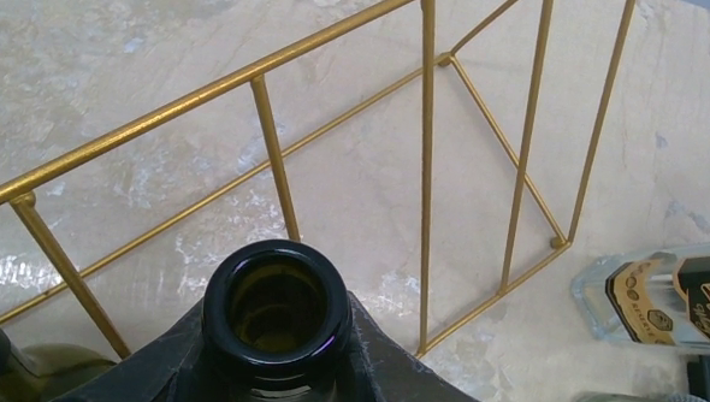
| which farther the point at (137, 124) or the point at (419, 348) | the point at (419, 348) |
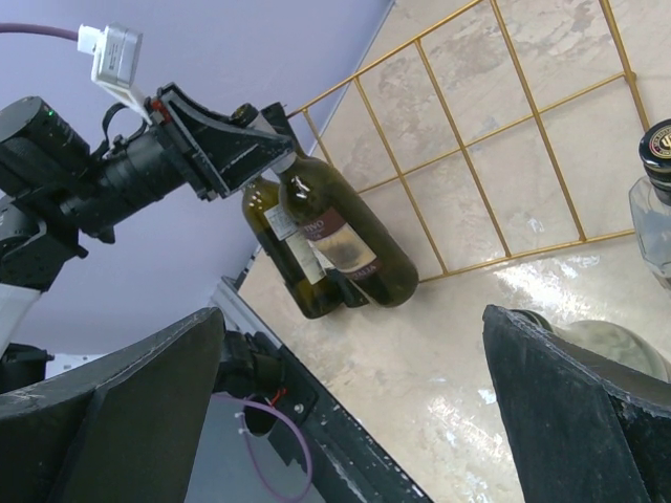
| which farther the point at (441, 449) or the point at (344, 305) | the point at (344, 305) |
